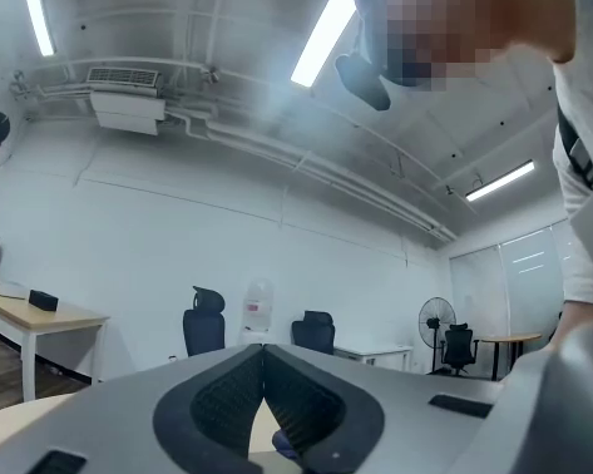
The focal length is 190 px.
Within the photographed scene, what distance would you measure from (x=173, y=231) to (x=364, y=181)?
239.6 centimetres

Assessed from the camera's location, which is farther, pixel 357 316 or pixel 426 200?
pixel 426 200

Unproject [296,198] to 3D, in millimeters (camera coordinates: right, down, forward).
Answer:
(5, -533, 2617)

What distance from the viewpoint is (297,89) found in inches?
80.20

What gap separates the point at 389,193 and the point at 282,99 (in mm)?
1923

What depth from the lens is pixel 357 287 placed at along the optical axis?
2.556 metres

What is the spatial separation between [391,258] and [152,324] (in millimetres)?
3485

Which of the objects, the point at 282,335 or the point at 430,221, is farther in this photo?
the point at 430,221

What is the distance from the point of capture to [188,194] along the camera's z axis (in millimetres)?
1977

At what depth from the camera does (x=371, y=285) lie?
105.86 inches

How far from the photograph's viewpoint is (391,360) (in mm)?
2109

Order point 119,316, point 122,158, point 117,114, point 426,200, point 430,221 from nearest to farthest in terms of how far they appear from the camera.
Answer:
point 119,316
point 117,114
point 122,158
point 430,221
point 426,200

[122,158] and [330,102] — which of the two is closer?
[122,158]

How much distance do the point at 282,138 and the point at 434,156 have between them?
275.5cm

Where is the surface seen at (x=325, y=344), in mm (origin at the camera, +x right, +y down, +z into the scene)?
(343, 1167, 1895)

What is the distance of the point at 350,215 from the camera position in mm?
2984

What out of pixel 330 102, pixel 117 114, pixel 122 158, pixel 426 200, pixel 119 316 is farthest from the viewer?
pixel 426 200

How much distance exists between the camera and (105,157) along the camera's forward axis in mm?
1611

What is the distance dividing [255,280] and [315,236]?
1089 millimetres

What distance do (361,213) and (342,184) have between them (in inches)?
32.53

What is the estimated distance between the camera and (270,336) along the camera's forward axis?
5.659ft

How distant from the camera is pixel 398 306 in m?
2.825

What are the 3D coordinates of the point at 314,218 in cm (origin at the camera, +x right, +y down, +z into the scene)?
(24.4, -25.2, 262.4)
